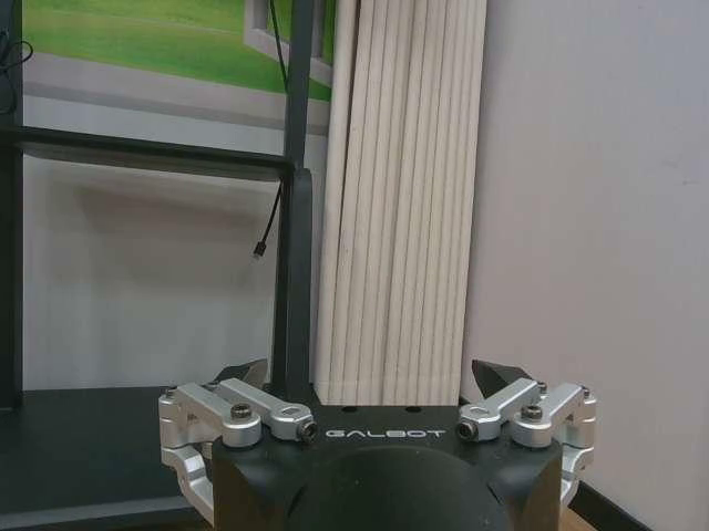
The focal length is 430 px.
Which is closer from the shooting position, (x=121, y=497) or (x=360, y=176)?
(x=121, y=497)

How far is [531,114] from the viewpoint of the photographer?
93.5 cm

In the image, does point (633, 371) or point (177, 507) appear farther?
point (633, 371)

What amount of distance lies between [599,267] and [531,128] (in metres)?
0.35

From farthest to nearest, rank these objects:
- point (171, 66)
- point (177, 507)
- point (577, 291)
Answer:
point (171, 66)
point (577, 291)
point (177, 507)

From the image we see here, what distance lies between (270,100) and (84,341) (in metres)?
0.69

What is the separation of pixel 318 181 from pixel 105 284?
1.759 feet

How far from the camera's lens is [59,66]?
874 mm

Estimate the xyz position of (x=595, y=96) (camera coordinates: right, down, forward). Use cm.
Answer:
(45.3, -31.6, 78.7)

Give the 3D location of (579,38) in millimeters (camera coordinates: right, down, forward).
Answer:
(443, -442, 821)

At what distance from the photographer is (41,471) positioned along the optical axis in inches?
25.20

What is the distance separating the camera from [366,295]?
1.00m

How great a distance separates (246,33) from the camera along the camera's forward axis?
0.99 m

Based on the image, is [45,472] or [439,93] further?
[439,93]

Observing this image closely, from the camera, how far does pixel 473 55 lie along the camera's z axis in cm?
103.5

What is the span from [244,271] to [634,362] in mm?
817

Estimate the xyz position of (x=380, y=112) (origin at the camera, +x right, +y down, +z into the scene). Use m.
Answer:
(0.072, -0.351, 0.969)

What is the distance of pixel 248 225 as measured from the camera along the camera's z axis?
41.20 inches

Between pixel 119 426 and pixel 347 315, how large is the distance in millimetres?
500

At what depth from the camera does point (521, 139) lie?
96.1cm

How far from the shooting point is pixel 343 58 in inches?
37.25

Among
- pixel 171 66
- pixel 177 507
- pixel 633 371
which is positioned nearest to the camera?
pixel 177 507

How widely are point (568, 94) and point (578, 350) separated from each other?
0.50 metres
